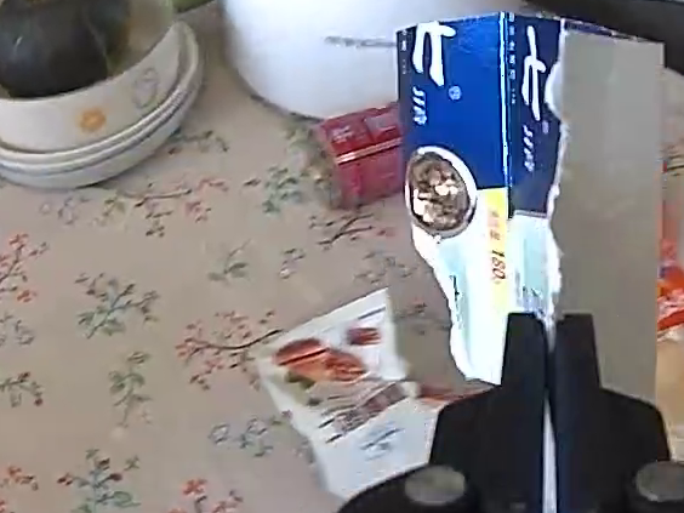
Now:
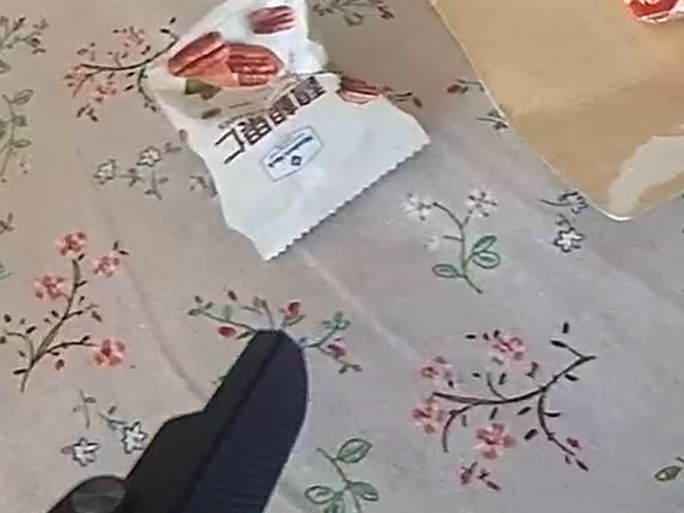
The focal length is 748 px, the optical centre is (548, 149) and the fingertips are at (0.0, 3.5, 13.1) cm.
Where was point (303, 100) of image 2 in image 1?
[390, 401]
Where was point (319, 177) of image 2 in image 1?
[402, 459]
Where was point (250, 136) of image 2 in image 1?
[348, 425]
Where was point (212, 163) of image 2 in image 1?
[315, 440]
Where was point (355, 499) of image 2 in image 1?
out of view
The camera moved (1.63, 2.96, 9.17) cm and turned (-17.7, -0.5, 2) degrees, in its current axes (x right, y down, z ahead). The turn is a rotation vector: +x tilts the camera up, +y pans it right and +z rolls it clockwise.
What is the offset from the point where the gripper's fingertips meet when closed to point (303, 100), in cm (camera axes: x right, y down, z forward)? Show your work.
In image 1: (390, 401)
Lens distortion: large, but it has little effect on this depth
Without the rotation = (390, 401) rotated by (17.7, 0.5, -2) degrees = (410, 166)
Shift in x = 410 - 303 = 107 px
Pixels from centre = 410 - 548 = -138 px
Depth = (focal length * move right - pixels from centre * move ahead) / shift = (748 * 1.63 - (-138) * 9.17) / 107 = (1219.24 - (-1265.46)) / 107 = 2484.7 / 107 = 23.2 cm
Right of the camera: about -7.9 cm
Down from the camera: about -1.6 cm
Offset = (right, down, depth) - fingertips = (-7.9, -1.6, 23.2) - (0.0, 3.5, 13.1) = (-7.9, -5.1, 10.1) cm
Is that point where the fingertips would close? no
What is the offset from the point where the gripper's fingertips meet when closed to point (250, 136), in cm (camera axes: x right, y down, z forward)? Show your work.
In image 1: (348, 425)
Lens distortion: large, but it has little effect on this depth
Without the rotation = (348, 425) rotated by (17.7, 0.5, -2) degrees = (372, 188)
Shift in x = 372 - 250 = 122 px
Pixels from centre = 372 - 548 = -176 px
Depth = (focal length * move right - pixels from centre * move ahead) / shift = (748 * 1.63 - (-176) * 9.17) / 122 = (1219.24 - (-1613.92)) / 122 = 2833.16 / 122 = 23.2 cm
Right of the camera: about -9.8 cm
Down from the camera: about -0.4 cm
Offset = (right, down, depth) - fingertips = (-9.8, -0.4, 23.2) - (0.0, 3.5, 13.1) = (-9.8, -3.9, 10.1) cm
Is that point where the fingertips would close? no
